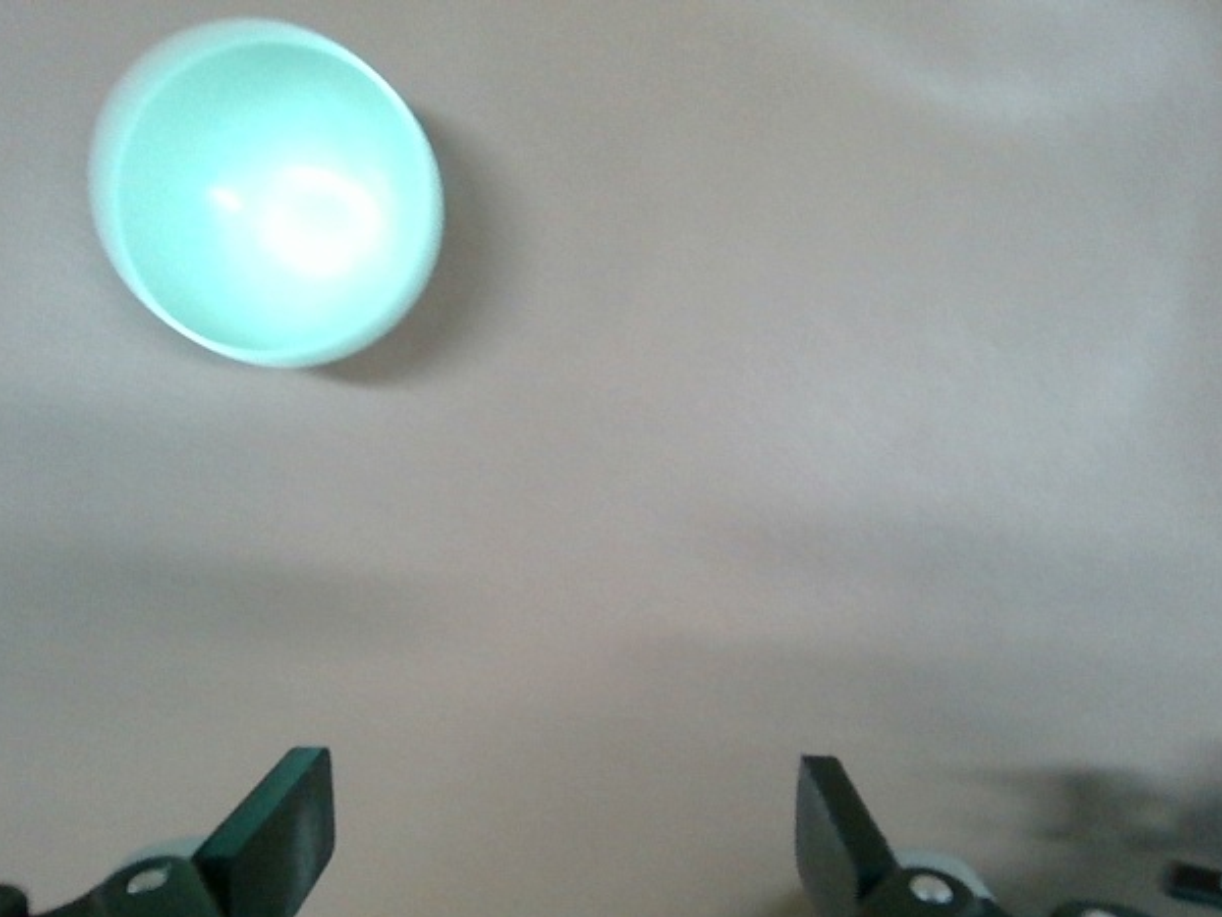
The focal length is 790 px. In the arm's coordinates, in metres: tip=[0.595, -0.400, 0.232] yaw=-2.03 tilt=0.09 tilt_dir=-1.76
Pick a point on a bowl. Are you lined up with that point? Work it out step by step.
Bowl: pixel (267, 182)
Going straight down, the gripper lands at: (556, 592)
Offset right in the picture ≈ -0.128 m
Offset up in the picture ≈ 0.199 m
Picture right, in the arm's axes = (cos(yaw), sin(yaw)) = (cos(-2.03), sin(-2.03)) = (-0.443, -0.896)
Picture up, in the arm's axes = (-sin(yaw), cos(yaw)) = (0.896, -0.443)
Move = offset right × picture right + offset up × picture up = -0.128 × (-0.443, -0.896) + 0.199 × (0.896, -0.443) = (0.235, 0.027) m
New position = tip + move = (0.595, -0.400) + (0.235, 0.027) = (0.830, -0.373) m
Distance to move = √(0.235² + 0.027²) = 0.237 m
Lined up (within 0.02 m)? 0.237 ≥ 0.02, so no
